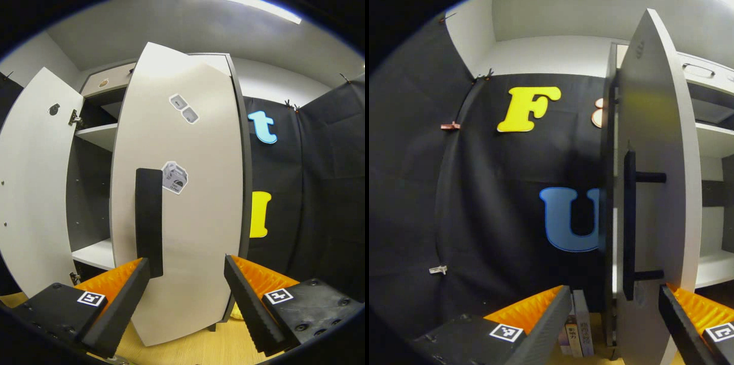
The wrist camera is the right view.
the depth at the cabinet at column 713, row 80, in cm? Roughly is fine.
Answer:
35
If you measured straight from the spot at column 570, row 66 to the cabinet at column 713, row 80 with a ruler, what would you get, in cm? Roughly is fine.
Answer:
77
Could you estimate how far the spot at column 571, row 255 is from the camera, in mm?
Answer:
793
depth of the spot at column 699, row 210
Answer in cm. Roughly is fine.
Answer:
10
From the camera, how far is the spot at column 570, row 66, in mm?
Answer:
898
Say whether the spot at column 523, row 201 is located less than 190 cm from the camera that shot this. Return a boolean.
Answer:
True
